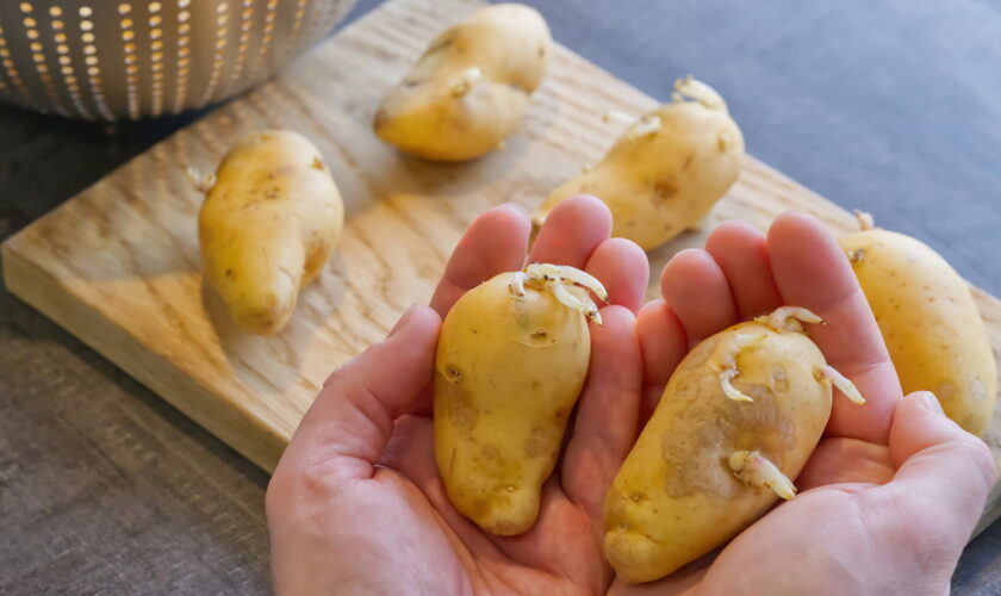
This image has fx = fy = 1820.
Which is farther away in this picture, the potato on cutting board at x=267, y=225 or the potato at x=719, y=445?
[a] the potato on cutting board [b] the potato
a

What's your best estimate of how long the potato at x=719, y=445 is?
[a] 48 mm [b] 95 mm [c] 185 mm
b

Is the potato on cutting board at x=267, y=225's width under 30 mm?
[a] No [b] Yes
a

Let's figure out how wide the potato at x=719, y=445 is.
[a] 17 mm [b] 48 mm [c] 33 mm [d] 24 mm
b

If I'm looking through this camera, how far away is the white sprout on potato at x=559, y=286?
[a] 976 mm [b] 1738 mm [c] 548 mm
c

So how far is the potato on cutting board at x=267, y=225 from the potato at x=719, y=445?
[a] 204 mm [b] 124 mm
a

